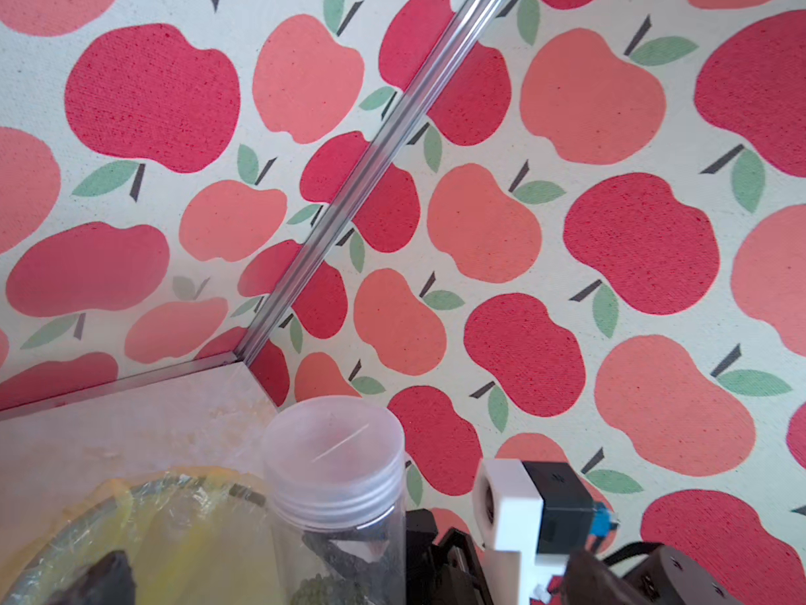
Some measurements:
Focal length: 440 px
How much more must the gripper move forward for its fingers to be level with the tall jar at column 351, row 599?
5.1cm
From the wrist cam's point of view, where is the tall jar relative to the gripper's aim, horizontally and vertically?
0.1cm right, 9.0cm down
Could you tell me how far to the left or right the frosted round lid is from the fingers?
0.6cm left
